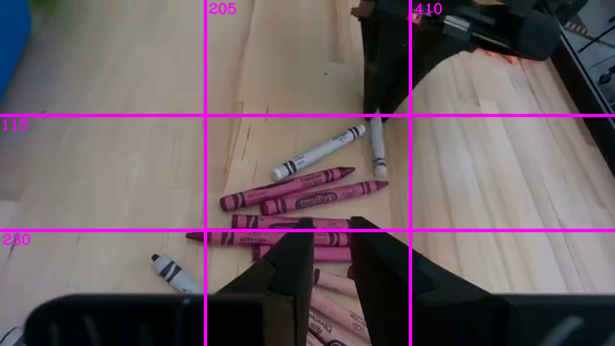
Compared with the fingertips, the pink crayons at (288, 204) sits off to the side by 21 mm to the left.
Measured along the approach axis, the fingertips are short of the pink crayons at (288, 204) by 69 mm.
